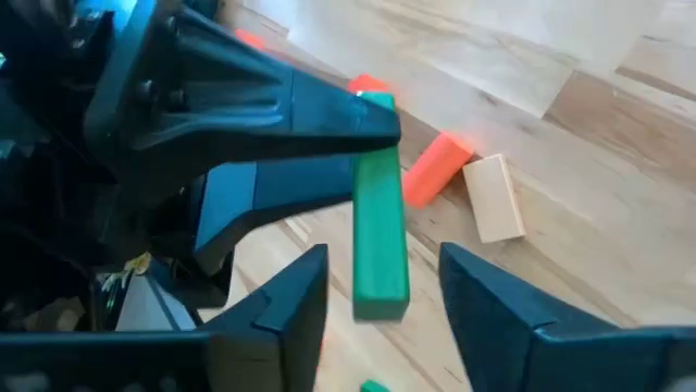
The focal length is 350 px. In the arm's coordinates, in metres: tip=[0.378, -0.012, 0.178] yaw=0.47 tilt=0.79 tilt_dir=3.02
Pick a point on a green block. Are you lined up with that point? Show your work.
Green block: at (381, 259)
Going straight down, the gripper lands at: (387, 257)
Gap right in the image: about 0.006 m
Gap up in the image: about 0.001 m
Image right, in the arm's axes = (cos(yaw), sin(yaw)) = (cos(0.47), sin(0.47)) = (0.892, 0.453)
Image up, in the arm's axes = (-sin(yaw), cos(yaw)) = (-0.453, 0.892)
Move = gap right * image right + gap up * image up = 0.006 * (0.892, 0.453) + 0.001 * (-0.453, 0.892) = (0.005, 0.004) m
New position = tip + move = (0.378, -0.012) + (0.005, 0.004) = (0.383, -0.008) m
Distance to move = sqrt(0.005^2 + 0.004^2) = 0.006 m
Lined up (within 0.02 m)? 0.006 < 0.02, so yes
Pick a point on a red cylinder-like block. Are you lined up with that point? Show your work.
Red cylinder-like block: at (448, 152)
Going straight down, the gripper lands at: (387, 257)
Gap right in the image: about -0.056 m (measured parallel to the ground, though from here the point appears right of the landing spot)
Gap up in the image: about 0.061 m
Image right, in the arm's axes = (cos(yaw), sin(yaw)) = (cos(0.47), sin(0.47)) = (0.892, 0.453)
Image up, in the arm's axes = (-sin(yaw), cos(yaw)) = (-0.453, 0.892)
Move = gap right * image right + gap up * image up = -0.056 * (0.892, 0.453) + 0.061 * (-0.453, 0.892) = (-0.078, 0.029) m
New position = tip + move = (0.378, -0.012) + (-0.078, 0.029) = (0.300, 0.017) m
Distance to move = sqrt((-0.078)^2 + 0.029^2) = 0.083 m
Lined up (within 0.02 m)? 0.083 >= 0.02, so no
